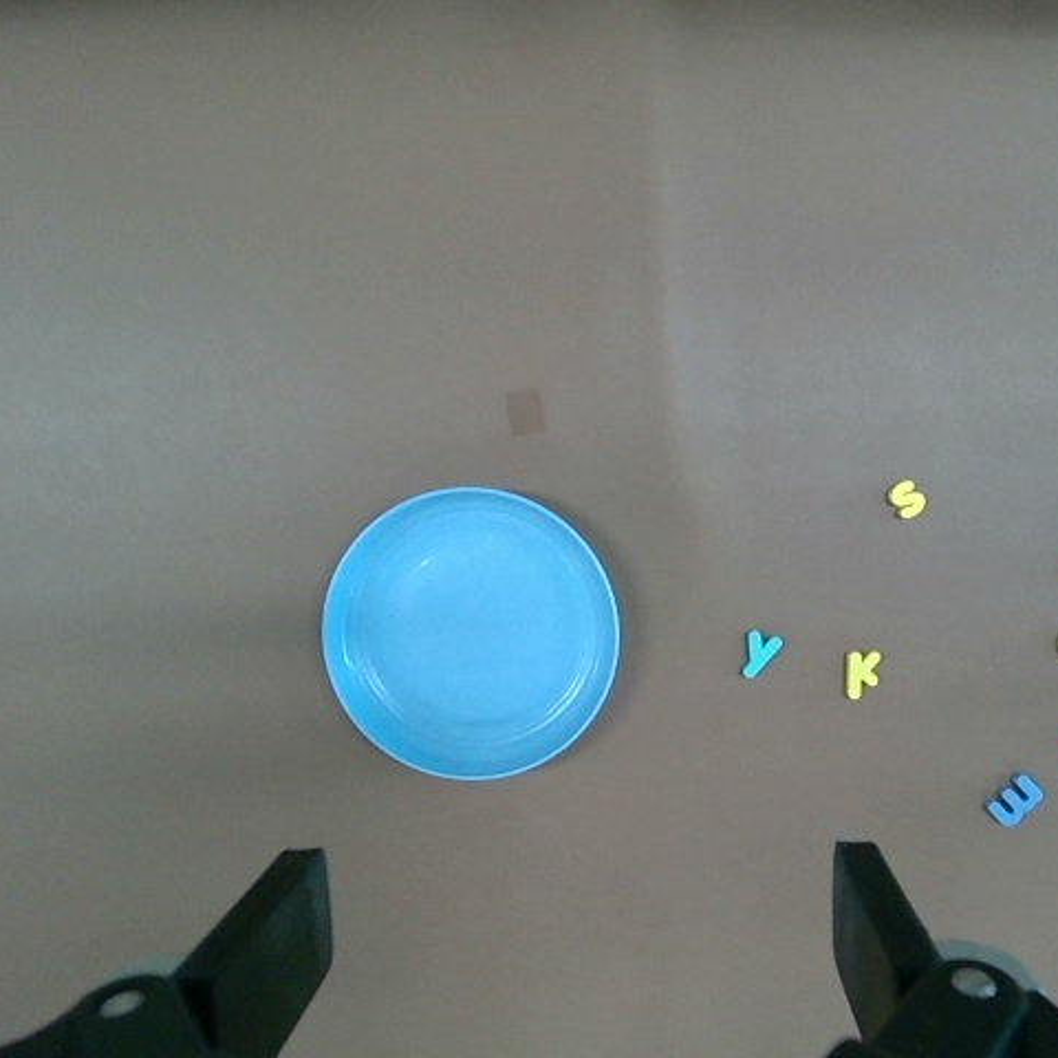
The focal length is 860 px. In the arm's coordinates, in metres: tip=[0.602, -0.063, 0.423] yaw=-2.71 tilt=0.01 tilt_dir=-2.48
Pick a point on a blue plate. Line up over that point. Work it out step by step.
Blue plate: at (468, 607)
Spot straight below the gripper: (619, 575)
Error right in the image ≈ -0.104 m
Error up in the image ≈ -0.019 m
Image right, in the arm's axes = (cos(yaw), sin(yaw)) = (cos(-2.71), sin(-2.71)) = (-0.908, -0.418)
Image up, in the arm's axes = (-sin(yaw), cos(yaw)) = (0.418, -0.908)
Move = error right × image right + error up × image up = -0.104 × (-0.908, -0.418) + (-0.019) × (0.418, -0.908) = (0.086, 0.061) m
New position = tip + move = (0.602, -0.063) + (0.086, 0.061) = (0.688, -0.002) m
Distance to move = √(0.086² + 0.061²) = 0.105 m
Lined up already (within 0.02 m)? 0.105 ≥ 0.02, so no
